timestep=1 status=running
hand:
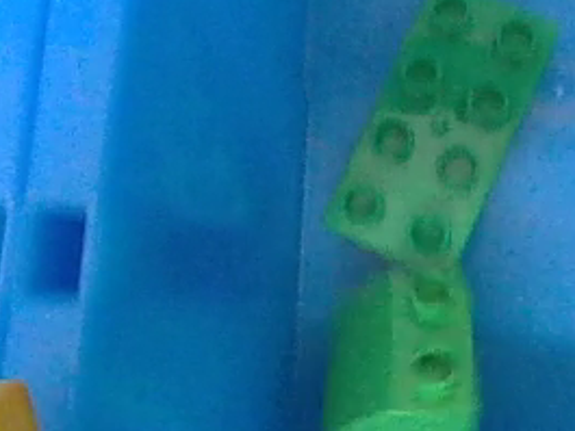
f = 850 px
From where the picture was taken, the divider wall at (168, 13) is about 0.12 m away.
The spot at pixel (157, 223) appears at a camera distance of 0.12 m.
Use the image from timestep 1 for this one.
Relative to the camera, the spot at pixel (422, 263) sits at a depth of 0.19 m.
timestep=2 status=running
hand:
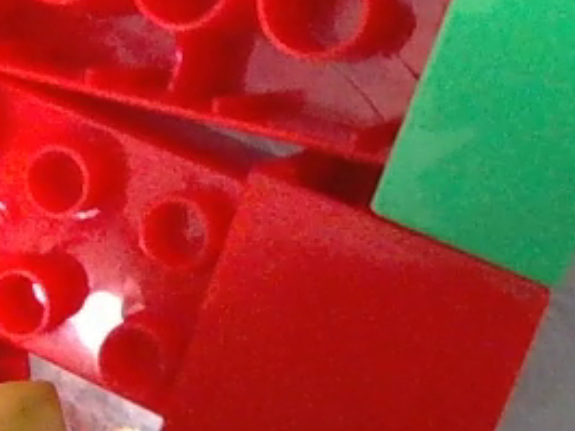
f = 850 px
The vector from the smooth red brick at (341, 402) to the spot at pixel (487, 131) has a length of 0.03 m.
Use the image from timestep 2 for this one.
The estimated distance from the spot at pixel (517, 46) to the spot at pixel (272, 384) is 0.04 m.
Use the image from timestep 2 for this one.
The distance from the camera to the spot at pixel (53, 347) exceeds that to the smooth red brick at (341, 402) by 0.02 m.
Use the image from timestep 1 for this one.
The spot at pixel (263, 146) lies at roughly 0.18 m from the camera.
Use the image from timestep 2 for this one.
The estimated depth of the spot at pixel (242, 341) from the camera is 0.09 m.
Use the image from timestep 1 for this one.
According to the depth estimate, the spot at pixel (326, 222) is 0.19 m from the camera.
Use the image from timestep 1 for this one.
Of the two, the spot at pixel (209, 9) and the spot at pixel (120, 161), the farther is the spot at pixel (209, 9).
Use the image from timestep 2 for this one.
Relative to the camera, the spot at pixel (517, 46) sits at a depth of 0.08 m.
